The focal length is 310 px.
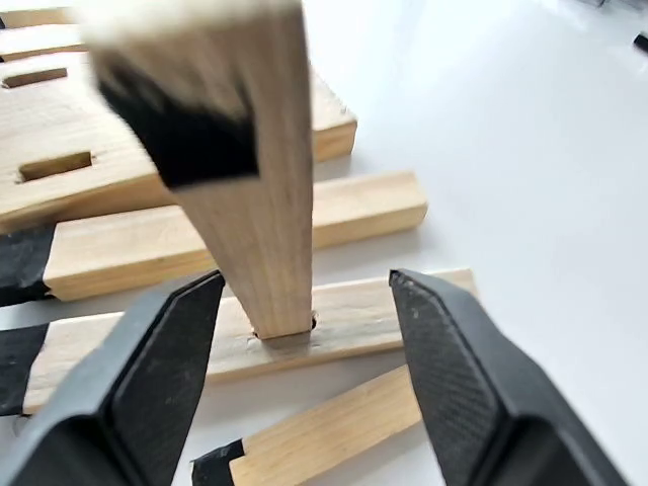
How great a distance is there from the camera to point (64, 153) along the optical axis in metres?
0.163

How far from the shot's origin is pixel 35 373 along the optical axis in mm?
123

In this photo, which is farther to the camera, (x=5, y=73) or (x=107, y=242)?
(x=5, y=73)

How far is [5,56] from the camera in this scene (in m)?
0.207

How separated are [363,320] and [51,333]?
13.7 cm

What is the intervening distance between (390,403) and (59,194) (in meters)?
0.181

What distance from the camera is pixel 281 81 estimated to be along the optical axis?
0.040 meters

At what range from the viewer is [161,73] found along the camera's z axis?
3.7 centimetres

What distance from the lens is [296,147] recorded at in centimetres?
4.9

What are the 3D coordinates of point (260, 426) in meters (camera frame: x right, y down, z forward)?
(-0.023, 0.067, 0.125)

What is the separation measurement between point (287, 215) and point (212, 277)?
0.136 ft

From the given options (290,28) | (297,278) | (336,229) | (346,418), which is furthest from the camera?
(336,229)

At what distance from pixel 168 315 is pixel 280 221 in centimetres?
3.2

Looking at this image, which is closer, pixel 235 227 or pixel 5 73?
pixel 235 227

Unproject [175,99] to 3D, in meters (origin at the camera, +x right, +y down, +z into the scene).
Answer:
(-0.018, -0.021, 0.040)

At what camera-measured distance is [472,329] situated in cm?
6.2

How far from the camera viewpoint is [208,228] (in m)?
0.061

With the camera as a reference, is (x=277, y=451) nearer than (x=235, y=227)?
No

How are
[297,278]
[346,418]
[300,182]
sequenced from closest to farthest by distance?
1. [300,182]
2. [297,278]
3. [346,418]

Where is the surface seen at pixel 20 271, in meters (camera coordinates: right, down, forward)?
(-0.133, 0.005, 0.137)

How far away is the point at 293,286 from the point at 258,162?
0.050 metres

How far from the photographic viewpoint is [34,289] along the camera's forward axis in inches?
5.36
